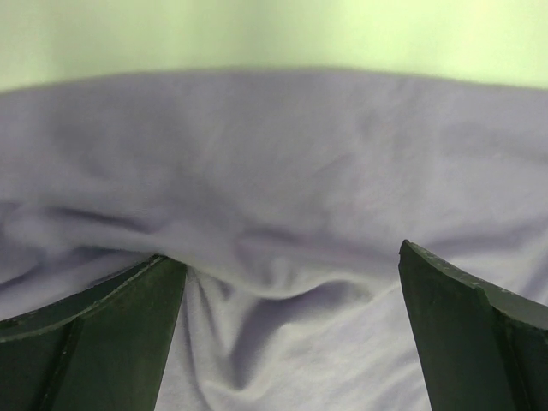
1. For this image, determine the depth of the spot at <56, 25>. In centimeters, please. Just the number.
12
2. Is the gap between the camera and the spot at <540, 94> smaller than 38 centimetres?
Yes
3. Camera distance of the spot at <484, 181> in centimeters? Just the number.
19
4. I need to know: is the spot at <16, 136> over 5 centimetres from the camera?
Yes
5. Estimate the camera's range to the spot at <364, 109>. In centimeters, please. Just the number.
16
